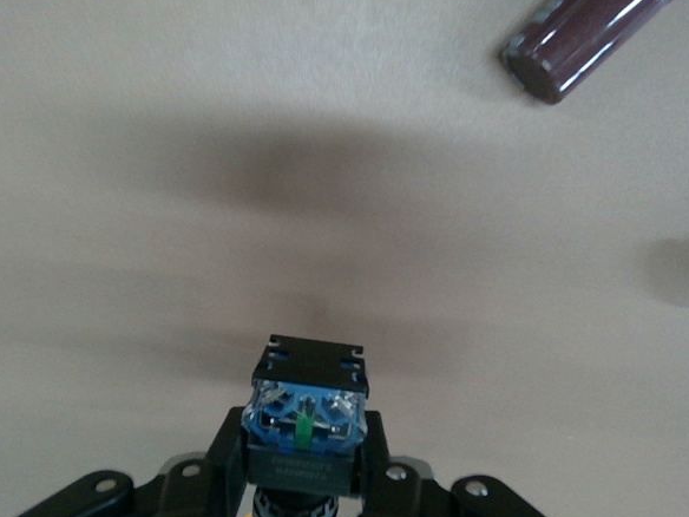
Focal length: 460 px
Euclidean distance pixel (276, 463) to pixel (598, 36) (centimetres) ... 17.6
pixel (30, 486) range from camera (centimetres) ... 24.6
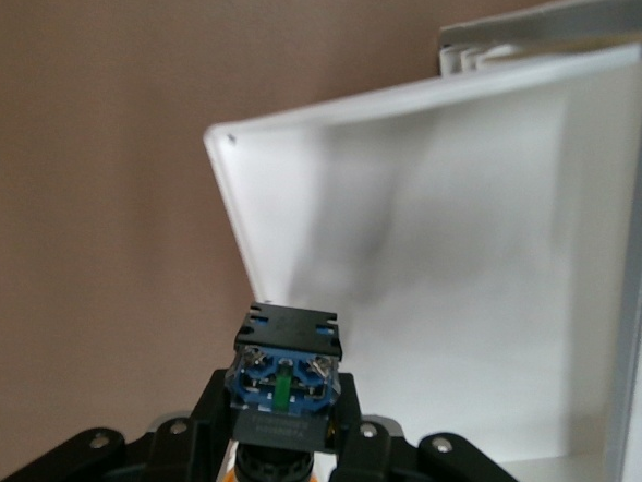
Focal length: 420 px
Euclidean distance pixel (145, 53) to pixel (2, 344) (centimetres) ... 41.0
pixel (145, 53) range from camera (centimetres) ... 37.5
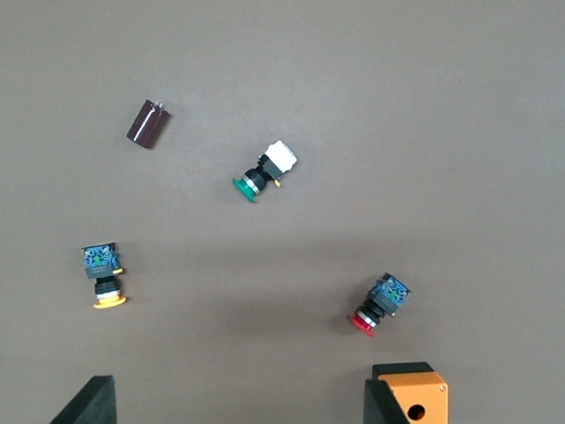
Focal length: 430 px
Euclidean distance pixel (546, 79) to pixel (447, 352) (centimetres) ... 36.9
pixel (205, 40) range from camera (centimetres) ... 52.0
